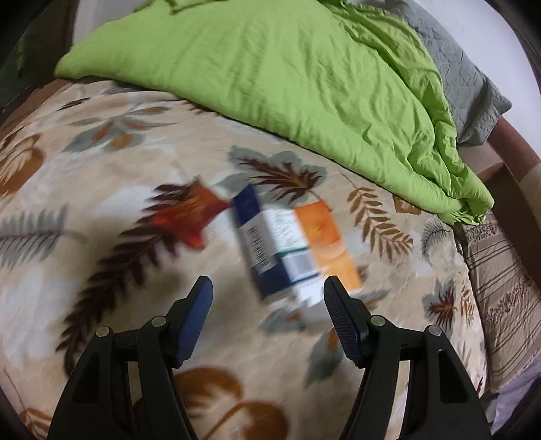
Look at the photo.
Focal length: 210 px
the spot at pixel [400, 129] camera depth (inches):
15.5
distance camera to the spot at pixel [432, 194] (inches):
15.3
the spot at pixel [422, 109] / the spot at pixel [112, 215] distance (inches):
26.9
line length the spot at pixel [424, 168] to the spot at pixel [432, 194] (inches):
3.0
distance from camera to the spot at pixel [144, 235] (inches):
6.3
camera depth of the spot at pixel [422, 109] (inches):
15.2
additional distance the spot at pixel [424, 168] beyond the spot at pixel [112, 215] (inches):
10.4
